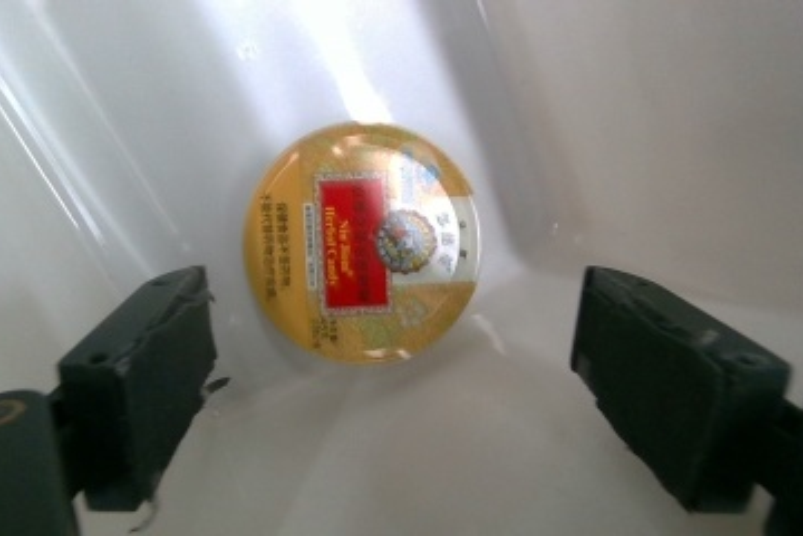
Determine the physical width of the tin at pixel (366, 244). roughly 0.072 metres
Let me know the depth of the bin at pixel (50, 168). roughly 0.150 metres
